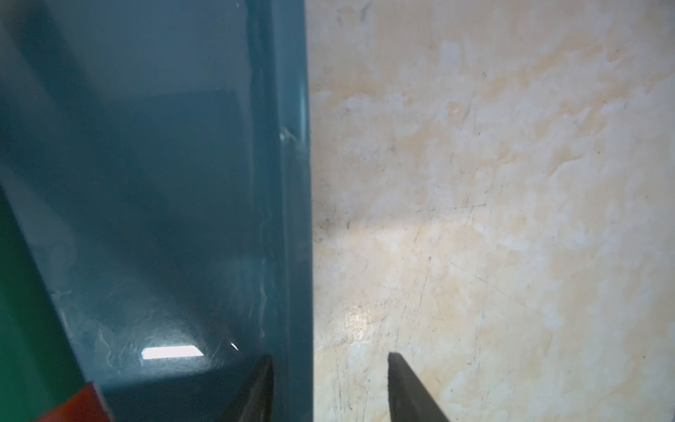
<question>Can you tell how far pixel 590,113 is from the camera?</question>
<answer>0.148 meters</answer>
<question>Need to know the nearer one: pixel 608,346 or pixel 123,348.</question>
<answer>Pixel 123,348</answer>
<question>Pixel 468,338 is further than pixel 367,72 by how much?</question>
<answer>0.042 meters</answer>
<question>Straight-line distance, pixel 591,68 to pixel 367,72?</question>
<answer>0.140 meters</answer>
<question>Tell me how far it is between pixel 123,348 and pixel 448,28.</question>
<answer>0.235 meters</answer>
<question>Looking at this photo, what's the depth of pixel 591,68?</question>
<answer>0.143 meters</answer>
<question>Is it more than 0.051 meters from the camera to pixel 448,28?</question>
<answer>Yes</answer>
